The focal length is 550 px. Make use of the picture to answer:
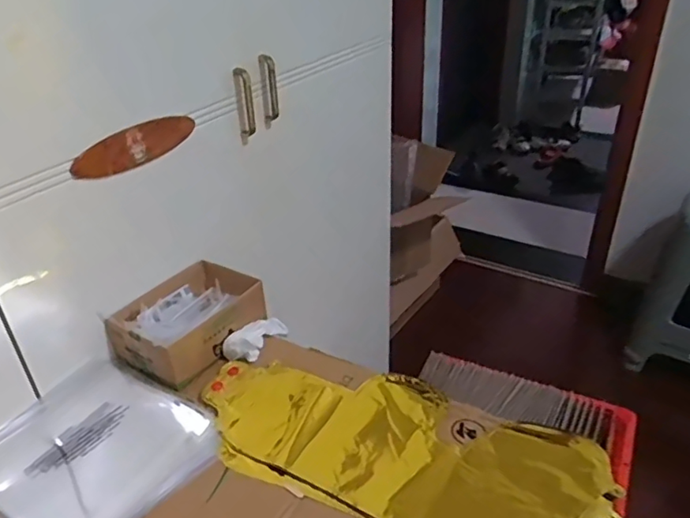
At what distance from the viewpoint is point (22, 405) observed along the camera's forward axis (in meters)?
0.64

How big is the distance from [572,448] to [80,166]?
2.107 ft

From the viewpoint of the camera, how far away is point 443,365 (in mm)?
1077

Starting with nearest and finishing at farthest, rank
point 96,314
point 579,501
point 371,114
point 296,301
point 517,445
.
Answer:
1. point 579,501
2. point 517,445
3. point 96,314
4. point 371,114
5. point 296,301

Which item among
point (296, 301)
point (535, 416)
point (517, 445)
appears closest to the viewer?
point (517, 445)

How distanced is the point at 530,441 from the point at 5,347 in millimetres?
605

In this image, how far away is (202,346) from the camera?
2.355 feet

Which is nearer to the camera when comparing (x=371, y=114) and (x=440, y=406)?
(x=440, y=406)

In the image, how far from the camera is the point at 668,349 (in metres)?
1.93

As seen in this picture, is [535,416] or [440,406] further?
[535,416]

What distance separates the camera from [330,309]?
5.225 feet

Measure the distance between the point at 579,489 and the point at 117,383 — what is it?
57.0cm

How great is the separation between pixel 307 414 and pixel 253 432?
6.5cm

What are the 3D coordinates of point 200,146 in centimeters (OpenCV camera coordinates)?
(-36.1, -28.0, 135.5)

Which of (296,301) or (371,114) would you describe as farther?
(296,301)

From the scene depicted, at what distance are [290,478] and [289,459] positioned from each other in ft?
0.08

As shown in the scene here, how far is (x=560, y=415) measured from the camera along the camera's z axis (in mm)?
1032

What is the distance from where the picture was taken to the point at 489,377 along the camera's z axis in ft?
3.53

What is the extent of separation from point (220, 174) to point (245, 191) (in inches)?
3.24

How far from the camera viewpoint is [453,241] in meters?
2.26

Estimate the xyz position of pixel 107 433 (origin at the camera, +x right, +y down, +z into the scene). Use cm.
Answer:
(-28.0, 20.5, 63.2)

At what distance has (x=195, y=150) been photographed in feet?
4.48

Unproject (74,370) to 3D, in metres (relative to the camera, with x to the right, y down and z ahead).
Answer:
(-0.353, 0.145, 0.695)
